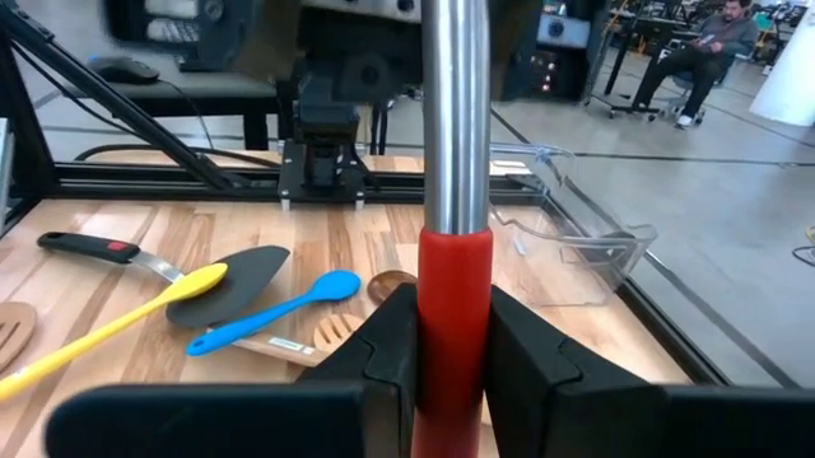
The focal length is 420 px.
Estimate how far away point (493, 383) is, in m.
0.084
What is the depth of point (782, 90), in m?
4.777
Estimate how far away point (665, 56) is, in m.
4.472
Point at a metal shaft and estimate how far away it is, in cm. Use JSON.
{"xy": [453, 18], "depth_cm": 7.7}
